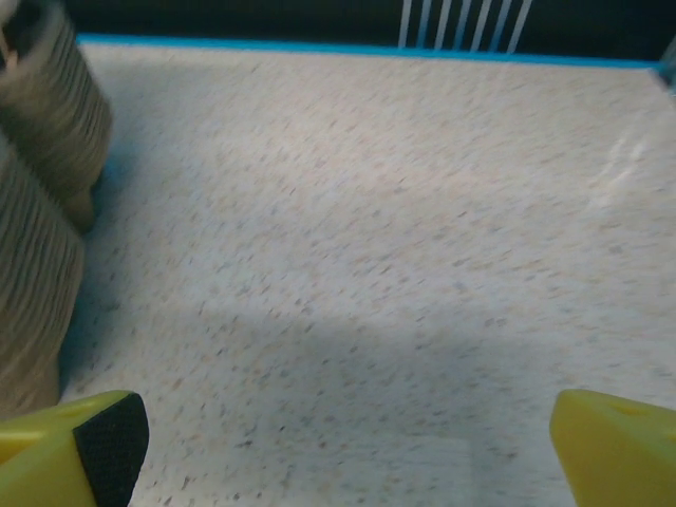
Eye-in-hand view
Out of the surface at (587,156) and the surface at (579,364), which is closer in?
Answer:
Looks like the surface at (579,364).
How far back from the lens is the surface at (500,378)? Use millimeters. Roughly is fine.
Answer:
The surface at (500,378) sits about 196 millimetres away.
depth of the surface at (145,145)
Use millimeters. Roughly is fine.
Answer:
Maybe 298 millimetres.
